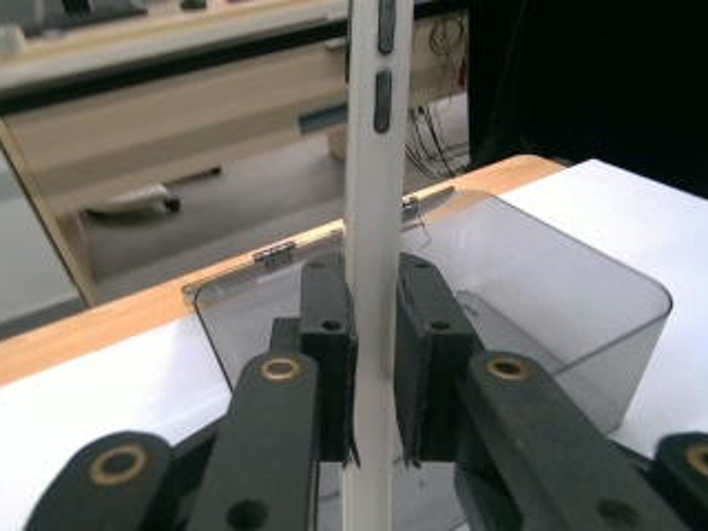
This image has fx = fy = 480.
Prompt: Report the depth value at the point at 266,175. (in m) Just the number.
Response: 2.08

Prompt: How far do you reckon the point at 266,175 is from the point at 315,251 (m)? Just the number.
Response: 1.81

Prompt: Give me the depth of the point at 186,268. (in m) Just the number.
Response: 1.56

Prompt: What's the depth of the point at 12,63 in this frame (m)? Just the number.
Response: 1.03

Prompt: Figure out whether the point at 315,251 or the point at 40,290 is nearer the camera.
Response: point at 315,251

